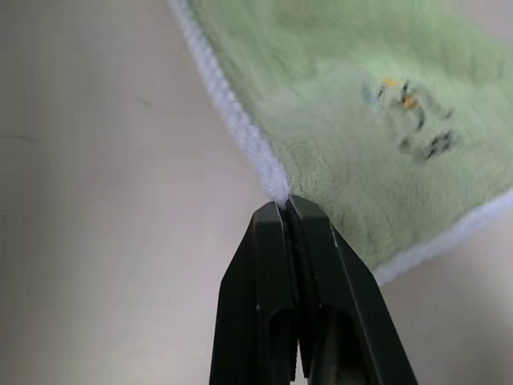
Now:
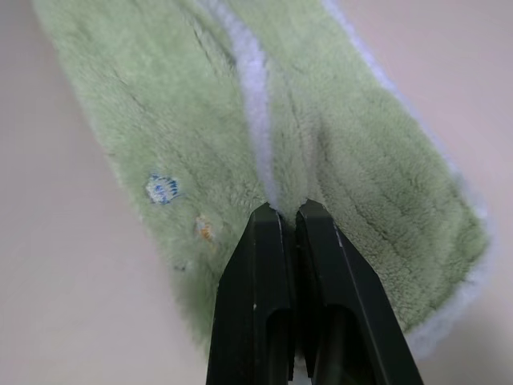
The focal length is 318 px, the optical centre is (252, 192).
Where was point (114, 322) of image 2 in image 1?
hidden
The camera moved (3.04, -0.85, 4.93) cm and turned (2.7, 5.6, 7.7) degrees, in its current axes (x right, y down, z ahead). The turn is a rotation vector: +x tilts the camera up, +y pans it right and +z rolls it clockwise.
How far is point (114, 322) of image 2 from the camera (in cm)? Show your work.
In image 1: hidden, so can't triangulate
Estimated depth ≈ 9.5 cm
